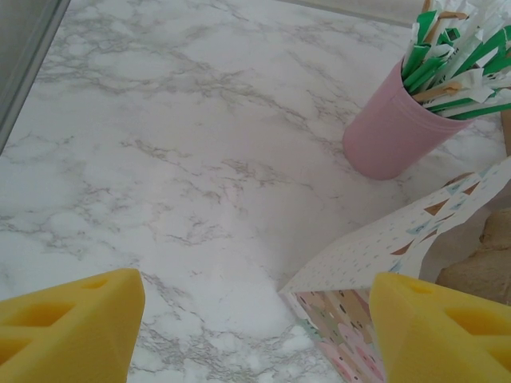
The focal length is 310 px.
The pink cup at (394,132) is located 0.32 metres from the end effector's fingertips.
